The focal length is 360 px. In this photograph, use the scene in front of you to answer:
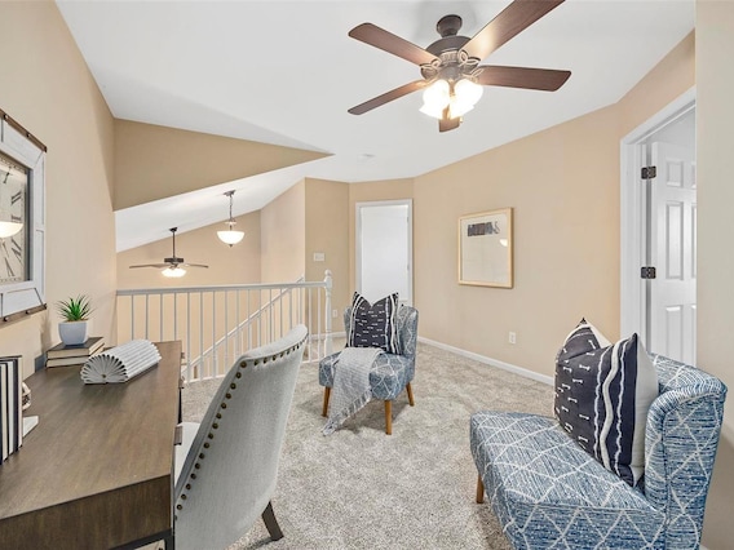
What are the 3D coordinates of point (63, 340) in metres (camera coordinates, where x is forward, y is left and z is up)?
(1.48, 1.30, -0.28)

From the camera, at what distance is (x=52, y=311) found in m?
1.57

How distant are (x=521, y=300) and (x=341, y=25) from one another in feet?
9.29

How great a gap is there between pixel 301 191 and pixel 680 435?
4587mm

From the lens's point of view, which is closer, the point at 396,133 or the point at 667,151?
the point at 667,151

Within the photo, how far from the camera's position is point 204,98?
8.14 feet

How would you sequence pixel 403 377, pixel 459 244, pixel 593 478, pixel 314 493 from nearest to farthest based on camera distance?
pixel 593 478, pixel 314 493, pixel 403 377, pixel 459 244

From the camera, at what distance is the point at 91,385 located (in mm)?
1231

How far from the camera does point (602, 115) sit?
285 centimetres

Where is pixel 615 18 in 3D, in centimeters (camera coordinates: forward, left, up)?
(179, -122, 126)

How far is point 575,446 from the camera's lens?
141 cm

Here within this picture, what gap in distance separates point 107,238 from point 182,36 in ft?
5.19

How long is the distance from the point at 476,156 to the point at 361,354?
2673mm

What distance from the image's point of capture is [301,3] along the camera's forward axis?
5.27 feet

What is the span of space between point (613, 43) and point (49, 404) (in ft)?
9.85

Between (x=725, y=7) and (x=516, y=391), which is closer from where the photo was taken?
(x=725, y=7)

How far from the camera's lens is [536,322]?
3.38 meters

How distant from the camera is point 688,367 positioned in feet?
4.20

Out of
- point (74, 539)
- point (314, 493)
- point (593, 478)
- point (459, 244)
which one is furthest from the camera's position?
point (459, 244)

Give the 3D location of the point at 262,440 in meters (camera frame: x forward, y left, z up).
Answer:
(1.04, 0.31, -0.49)

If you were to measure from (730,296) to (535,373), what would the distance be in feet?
7.29

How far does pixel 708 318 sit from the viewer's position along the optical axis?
4.54ft

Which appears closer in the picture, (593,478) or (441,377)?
(593,478)
